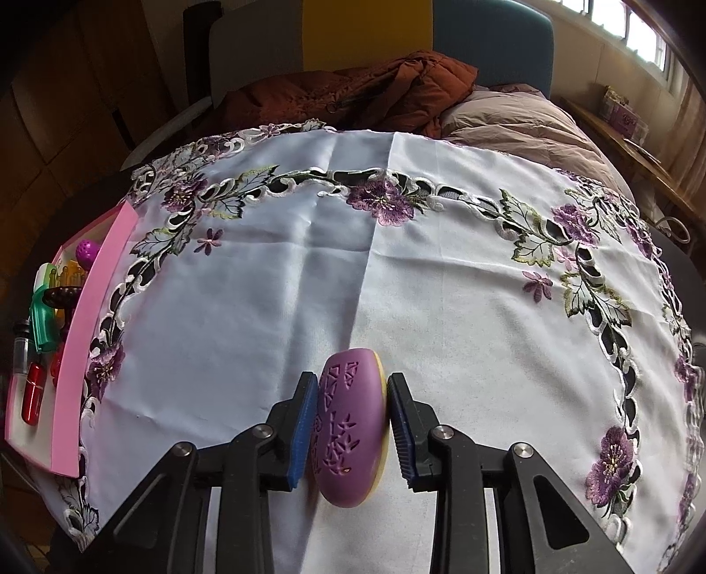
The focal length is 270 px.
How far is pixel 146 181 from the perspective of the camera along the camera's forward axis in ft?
0.929

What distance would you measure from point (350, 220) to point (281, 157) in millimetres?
140

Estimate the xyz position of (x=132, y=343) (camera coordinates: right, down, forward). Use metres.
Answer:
(-0.169, 0.027, 0.158)

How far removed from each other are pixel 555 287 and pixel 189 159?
0.444m

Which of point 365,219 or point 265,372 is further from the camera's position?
point 365,219

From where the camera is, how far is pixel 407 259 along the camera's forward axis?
18.3cm

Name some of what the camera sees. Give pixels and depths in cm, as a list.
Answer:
- white embroidered cloth (441, 287): 17.2 cm

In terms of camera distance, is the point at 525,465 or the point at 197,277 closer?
the point at 525,465

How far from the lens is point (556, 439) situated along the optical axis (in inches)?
4.53

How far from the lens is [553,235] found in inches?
7.62

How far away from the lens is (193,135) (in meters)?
0.589

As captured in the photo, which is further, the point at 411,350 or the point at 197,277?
the point at 197,277

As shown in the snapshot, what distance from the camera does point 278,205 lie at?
0.708ft

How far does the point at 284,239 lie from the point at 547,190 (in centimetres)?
28.5

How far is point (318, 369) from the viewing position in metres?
0.147

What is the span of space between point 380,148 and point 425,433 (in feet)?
0.914

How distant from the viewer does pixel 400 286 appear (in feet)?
0.566

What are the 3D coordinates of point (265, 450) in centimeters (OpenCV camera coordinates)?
(-2.6, 4.4, 7.3)
